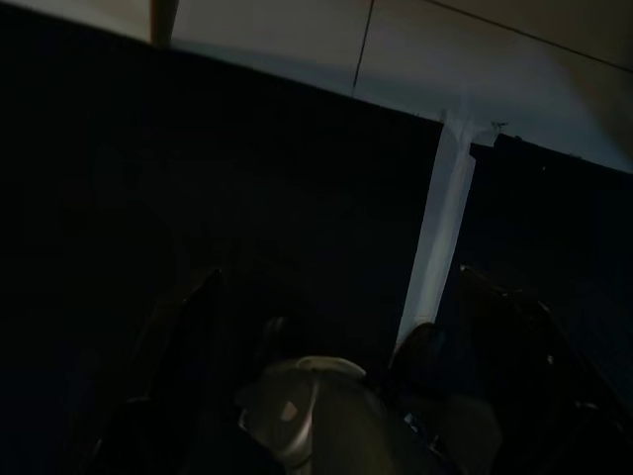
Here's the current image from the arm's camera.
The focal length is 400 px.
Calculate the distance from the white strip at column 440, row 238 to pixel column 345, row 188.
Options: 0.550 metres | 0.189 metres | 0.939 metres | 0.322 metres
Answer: 0.189 metres
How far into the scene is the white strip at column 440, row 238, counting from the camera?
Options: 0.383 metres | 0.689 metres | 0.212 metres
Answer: 0.689 metres
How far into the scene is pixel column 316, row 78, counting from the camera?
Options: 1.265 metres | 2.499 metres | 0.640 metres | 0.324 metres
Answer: 0.640 metres
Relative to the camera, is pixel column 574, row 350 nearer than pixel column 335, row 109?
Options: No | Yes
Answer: Yes
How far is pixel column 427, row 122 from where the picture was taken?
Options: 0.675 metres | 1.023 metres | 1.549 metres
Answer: 0.675 metres
